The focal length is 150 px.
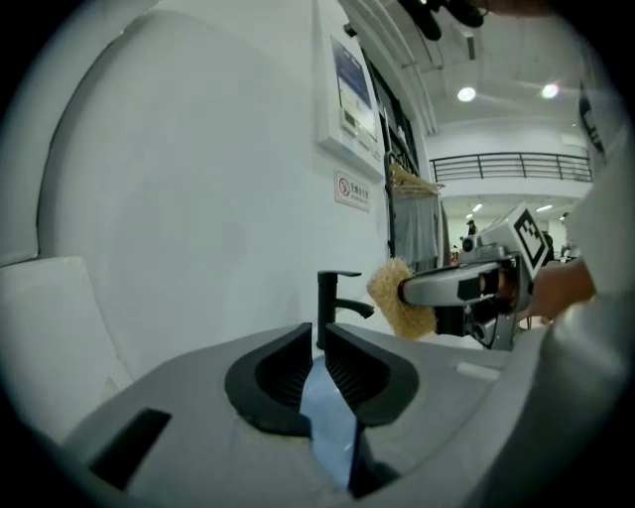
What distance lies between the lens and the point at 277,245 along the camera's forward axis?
1.083ft

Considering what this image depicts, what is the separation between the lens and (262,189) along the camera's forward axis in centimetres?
29.5

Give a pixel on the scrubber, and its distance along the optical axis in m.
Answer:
(396, 297), 0.130 m

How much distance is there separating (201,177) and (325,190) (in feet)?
1.084

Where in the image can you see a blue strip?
(326, 403)

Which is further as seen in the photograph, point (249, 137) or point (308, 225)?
point (308, 225)

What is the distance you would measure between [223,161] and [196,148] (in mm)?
55

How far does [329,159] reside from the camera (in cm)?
44.5

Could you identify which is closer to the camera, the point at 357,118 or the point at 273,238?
the point at 273,238

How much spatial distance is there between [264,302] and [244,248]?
0.403 feet

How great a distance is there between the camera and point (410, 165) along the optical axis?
2508 mm

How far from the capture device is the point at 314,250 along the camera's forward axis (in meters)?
0.409

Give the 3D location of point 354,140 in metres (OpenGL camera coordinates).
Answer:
(0.135, 0.407, -0.466)

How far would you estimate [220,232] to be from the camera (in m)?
0.239

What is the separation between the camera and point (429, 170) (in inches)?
129.29

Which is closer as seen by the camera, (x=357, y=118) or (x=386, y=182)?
(x=357, y=118)

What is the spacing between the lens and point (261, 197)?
0.971 feet

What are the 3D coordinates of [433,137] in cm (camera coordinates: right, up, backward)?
(401.5, 398.8, -367.1)

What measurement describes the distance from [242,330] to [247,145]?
386mm
